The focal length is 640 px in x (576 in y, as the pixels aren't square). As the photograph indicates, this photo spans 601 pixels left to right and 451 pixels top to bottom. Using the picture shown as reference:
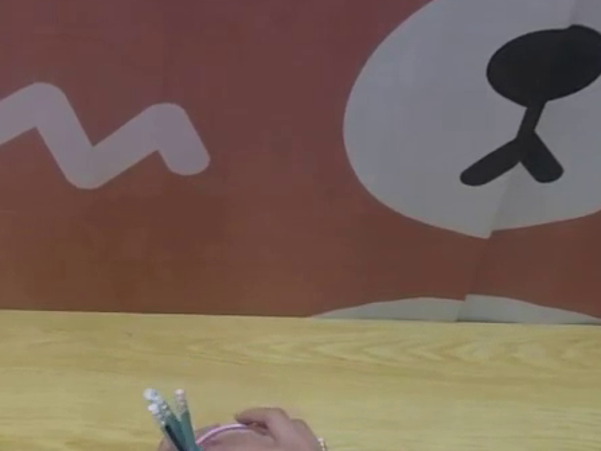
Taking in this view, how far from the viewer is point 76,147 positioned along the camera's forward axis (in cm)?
60.1

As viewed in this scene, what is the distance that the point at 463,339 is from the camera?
762 mm

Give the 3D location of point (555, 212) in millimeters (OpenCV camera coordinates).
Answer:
(257, -11, 698)

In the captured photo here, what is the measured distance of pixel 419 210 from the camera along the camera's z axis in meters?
0.674

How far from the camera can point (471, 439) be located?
632mm

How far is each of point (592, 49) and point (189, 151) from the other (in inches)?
14.12

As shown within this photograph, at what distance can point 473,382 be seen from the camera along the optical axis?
0.704m

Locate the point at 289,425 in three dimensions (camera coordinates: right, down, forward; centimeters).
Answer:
(-0.7, 16.9, 47.2)

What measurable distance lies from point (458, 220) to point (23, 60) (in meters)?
0.449

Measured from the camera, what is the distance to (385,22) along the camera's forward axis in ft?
1.880

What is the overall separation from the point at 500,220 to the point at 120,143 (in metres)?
0.393

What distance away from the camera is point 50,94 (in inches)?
22.81

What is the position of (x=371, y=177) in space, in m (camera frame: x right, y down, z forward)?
(0.068, -0.050, 0.653)

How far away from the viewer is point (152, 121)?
1.964 feet

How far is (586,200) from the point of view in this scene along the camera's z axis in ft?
2.276
